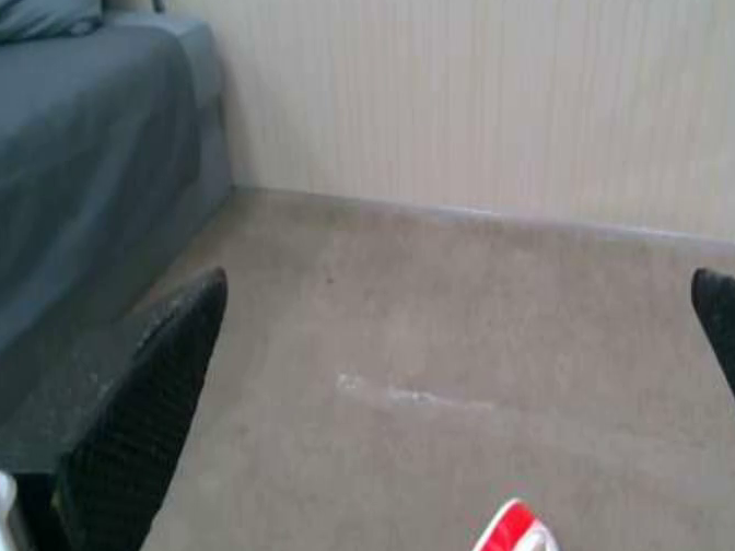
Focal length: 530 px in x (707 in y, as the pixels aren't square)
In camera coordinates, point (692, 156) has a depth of 90.7 cm.
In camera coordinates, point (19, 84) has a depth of 78.0 cm.
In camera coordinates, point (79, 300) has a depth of 78.2 cm.
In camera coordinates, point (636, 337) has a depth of 80.2 cm.
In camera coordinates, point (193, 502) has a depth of 66.2 cm.
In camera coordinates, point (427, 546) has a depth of 58.9 cm.
